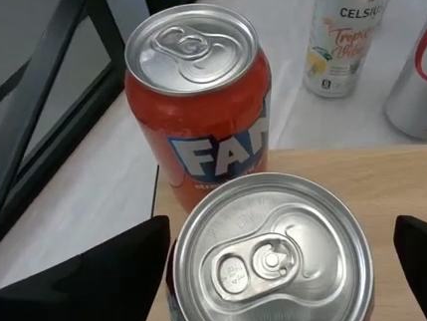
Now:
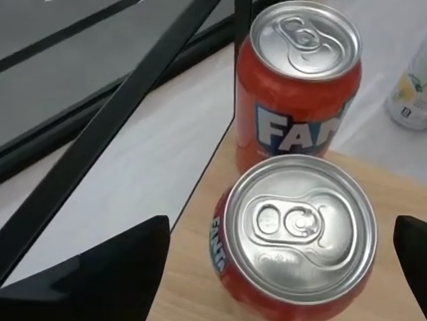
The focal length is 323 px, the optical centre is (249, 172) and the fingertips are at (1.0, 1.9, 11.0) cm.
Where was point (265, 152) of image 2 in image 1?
[203, 183]
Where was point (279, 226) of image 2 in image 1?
[249, 276]
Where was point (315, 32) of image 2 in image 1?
[199, 35]
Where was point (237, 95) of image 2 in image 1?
[146, 135]
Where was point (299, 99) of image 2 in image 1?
[212, 114]
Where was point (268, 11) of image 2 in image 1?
[137, 32]
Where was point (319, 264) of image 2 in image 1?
[315, 300]
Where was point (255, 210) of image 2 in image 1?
[212, 269]
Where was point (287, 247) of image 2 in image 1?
[269, 298]
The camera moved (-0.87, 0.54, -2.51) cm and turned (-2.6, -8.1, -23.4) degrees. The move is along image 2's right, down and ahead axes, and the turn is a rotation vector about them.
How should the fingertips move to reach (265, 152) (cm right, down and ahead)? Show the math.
Same point in image 1: (203, 183)
Lens distortion: small
Without the rotation = (203, 183) rotated by (2.6, 8.1, 23.4) degrees = (250, 159)
Disparity in x = 250 - 265 = -15 px
Pixels from centre = 250 - 249 = 1 px
Depth = (focal length · move right - pixels from centre · move ahead) / disparity = (323 · (-0.87) - 1 · (-2.51)) / (-15) = (-281.01 - (-2.51)) / (-15) = -278.5 / (-15) = 18.6 cm
Right of the camera = (x - centre x) · depth / focal length = (265 - 249) · 18.6 / 323 = 0.9 cm
Down from the camera = (y - centre y) · depth / focal length = (152 - 172) · 18.6 / 323 = -1.2 cm
From the fingertips = (right, down, depth) - fingertips = (0.9, -1.2, 18.6) - (1.0, 1.9, 11.0) = (-0.1, -3.1, 7.6) cm
Between the fingers? no
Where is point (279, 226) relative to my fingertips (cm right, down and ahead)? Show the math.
Same point in image 1: (249, 276)
Lens distortion: small
Without the rotation = (249, 276) rotated by (2.6, 8.1, 23.4) degrees = (255, 261)
Disparity in y = 261 - 226 = 35 px
Pixels from centre = 261 - 172 = 89 px
Depth = (focal length · move down - pixels from centre · move ahead) / disparity = (323 · 0.54 - 89 · (-2.51)) / 35 = (174.42 - (-223.39)) / 35 = 397.81 / 35 = 11.4 cm
Right of the camera = (x - centre x) · depth / focal length = (279 - 249) · 11.4 / 323 = 1.1 cm
Down from the camera = (y - centre y) · depth / focal length = (226 - 172) · 11.4 / 323 = 1.9 cm
From the fingertips = (right, down, depth) - fingertips = (1.1, 1.9, 11.4) - (1.0, 1.9, 11.0) = (0.1, 0.0, 0.4) cm
Between the fingers? yes
